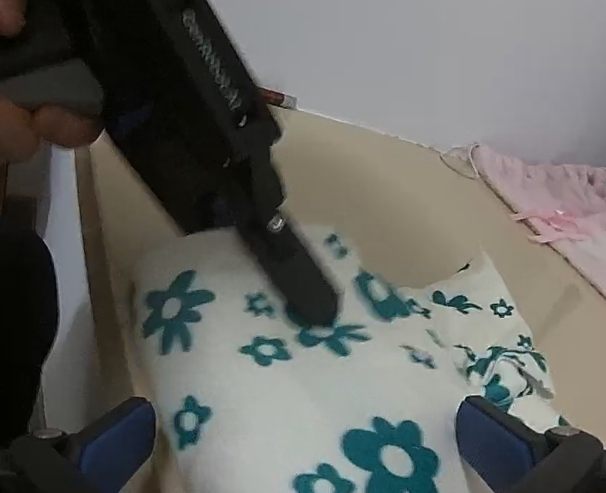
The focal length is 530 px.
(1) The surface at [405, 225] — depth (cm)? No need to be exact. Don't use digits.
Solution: Forty-four centimetres.
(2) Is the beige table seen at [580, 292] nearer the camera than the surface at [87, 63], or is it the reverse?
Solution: The surface at [87, 63].
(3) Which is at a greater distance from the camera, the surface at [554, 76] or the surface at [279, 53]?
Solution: The surface at [554, 76].
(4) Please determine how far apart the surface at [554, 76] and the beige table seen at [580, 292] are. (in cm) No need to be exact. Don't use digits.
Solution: Thirty-nine centimetres.
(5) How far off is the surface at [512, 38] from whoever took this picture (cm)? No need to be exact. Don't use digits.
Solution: Sixty-four centimetres.
